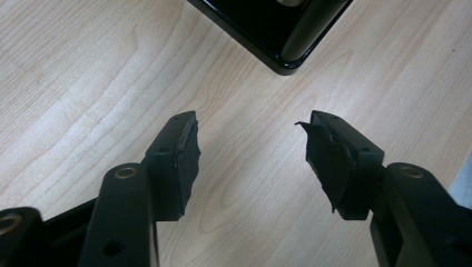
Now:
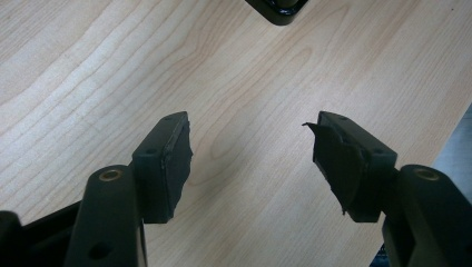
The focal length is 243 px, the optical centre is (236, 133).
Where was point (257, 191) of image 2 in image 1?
[266, 237]
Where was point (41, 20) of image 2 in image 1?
[66, 82]
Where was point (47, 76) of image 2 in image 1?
[71, 133]
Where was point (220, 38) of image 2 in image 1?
[229, 90]
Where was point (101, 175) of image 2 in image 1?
on the gripper
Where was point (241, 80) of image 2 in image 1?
[248, 130]
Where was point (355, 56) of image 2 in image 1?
[359, 101]
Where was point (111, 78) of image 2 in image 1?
[128, 133]
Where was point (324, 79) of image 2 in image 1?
hidden
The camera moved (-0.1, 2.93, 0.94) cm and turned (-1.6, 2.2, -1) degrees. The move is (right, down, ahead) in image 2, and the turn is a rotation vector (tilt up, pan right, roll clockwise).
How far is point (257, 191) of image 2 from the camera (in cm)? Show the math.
Match in image 1: (266, 237)
Lens distortion: small
With the camera's turn undone = (266, 237) rotated by (1.6, -2.2, 1) degrees = (255, 229)
Parallax in y = 229 − 191 = 38 px
Pixels from centre = 229 − 133 = 96 px
Depth = (focal length × move down − pixels from centre × move ahead) ÷ parallax = (243 × 2.93 − 96 × 0.94) ÷ 38 = (711.99 − 90.24) ÷ 38 = 621.75 ÷ 38 = 16.4 cm
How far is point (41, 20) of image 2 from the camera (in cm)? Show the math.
Match in image 1: (66, 82)
Lens distortion: small
With the camera's turn undone = (66, 82) rotated by (1.6, -2.2, 1) degrees = (52, 70)
Parallax in y = 70 − 20 = 50 px
Pixels from centre = 70 − 133 = -63 px
Depth = (focal length × move down − pixels from centre × move ahead) ÷ parallax = (243 × 2.93 − (-63) × 0.94) ÷ 50 = (711.99 − (-59.22)) ÷ 50 = 771.21 ÷ 50 = 15.4 cm
